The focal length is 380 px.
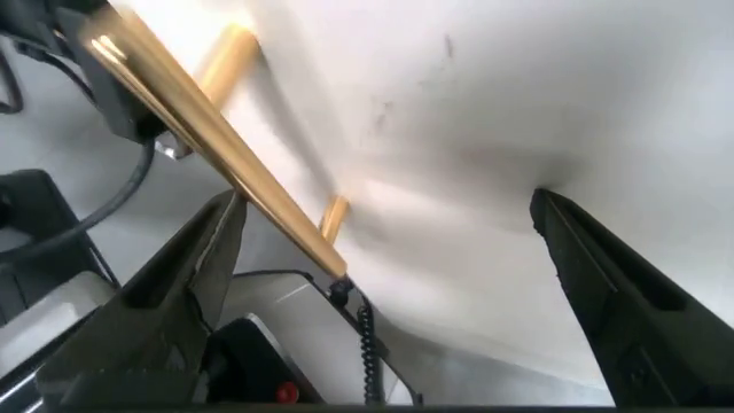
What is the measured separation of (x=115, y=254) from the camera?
2.463 feet

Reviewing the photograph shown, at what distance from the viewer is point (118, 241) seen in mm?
739

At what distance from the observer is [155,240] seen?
789mm
